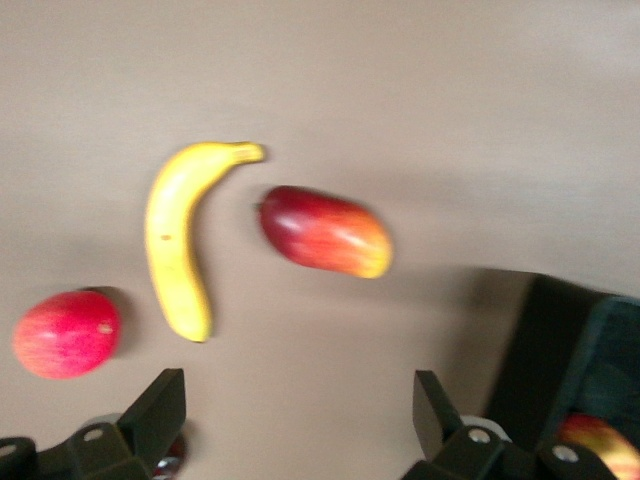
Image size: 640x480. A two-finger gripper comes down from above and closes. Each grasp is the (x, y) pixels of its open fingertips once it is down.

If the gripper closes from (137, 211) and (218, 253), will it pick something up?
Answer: Yes

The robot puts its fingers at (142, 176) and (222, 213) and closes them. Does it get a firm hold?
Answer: Yes

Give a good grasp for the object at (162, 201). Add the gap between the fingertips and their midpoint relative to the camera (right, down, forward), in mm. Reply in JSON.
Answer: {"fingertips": [[146, 219], [207, 238]], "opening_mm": 58, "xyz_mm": [-135, -14, 357]}

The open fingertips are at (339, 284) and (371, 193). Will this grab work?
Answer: Yes

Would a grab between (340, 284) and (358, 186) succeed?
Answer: Yes

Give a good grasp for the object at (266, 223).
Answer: [[311, 276], [336, 184]]

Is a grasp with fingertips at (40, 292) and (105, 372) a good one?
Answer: Yes

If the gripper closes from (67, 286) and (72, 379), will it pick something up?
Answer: Yes

